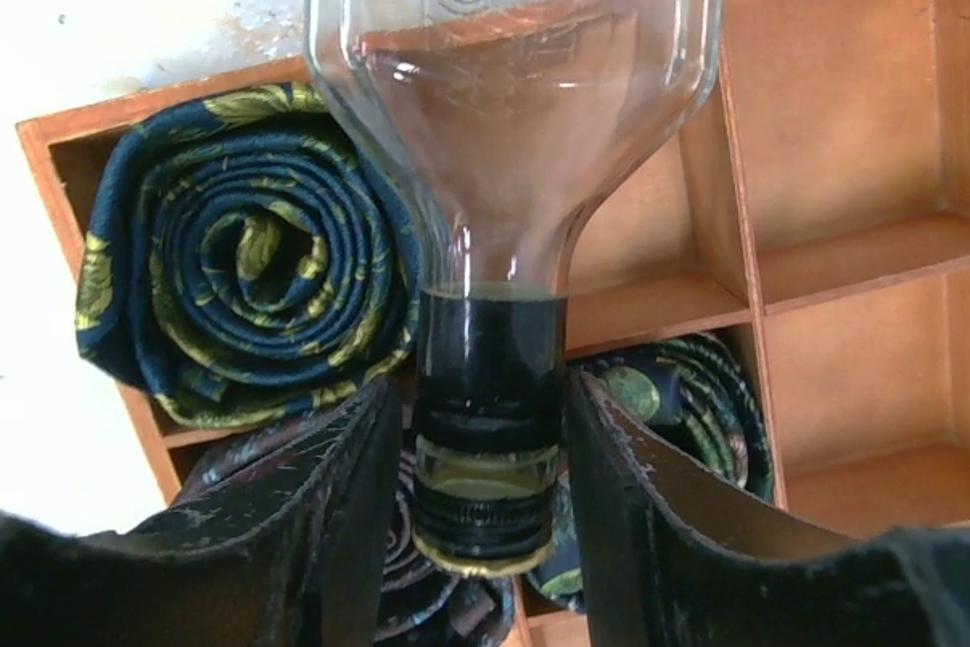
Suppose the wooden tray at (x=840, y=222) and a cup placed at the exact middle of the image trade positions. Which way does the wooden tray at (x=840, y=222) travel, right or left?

Left

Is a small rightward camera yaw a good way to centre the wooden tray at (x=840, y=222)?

Yes

